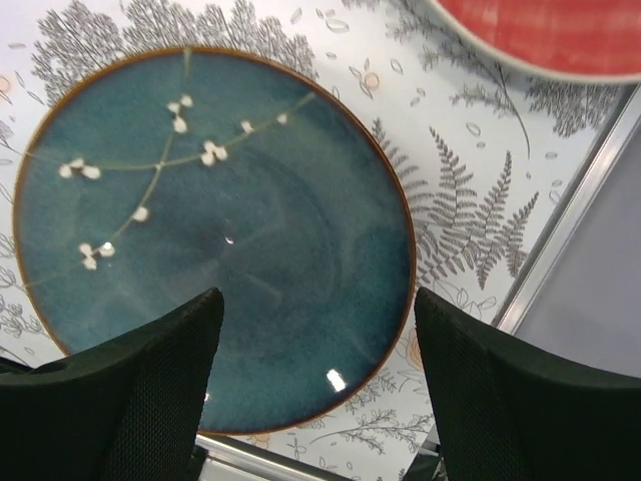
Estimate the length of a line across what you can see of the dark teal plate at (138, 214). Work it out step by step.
Physical size ≈ 20.8 cm
Opposite edges: (39, 131), (396, 337)
Size in the image = √((396 - 39)² + (337 - 131)²) = 412 px
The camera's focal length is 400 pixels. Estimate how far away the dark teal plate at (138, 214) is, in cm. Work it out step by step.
Distance = focal length · physical size / size in the image = 400 · 20.8 / 412 = 20.2 cm
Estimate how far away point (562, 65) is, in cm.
16.9
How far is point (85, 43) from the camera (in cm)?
20.7
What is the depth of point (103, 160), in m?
0.207
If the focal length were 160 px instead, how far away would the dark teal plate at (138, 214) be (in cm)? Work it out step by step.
Distance = focal length · physical size / size in the image = 160 · 20.8 / 412 = 8.1 cm
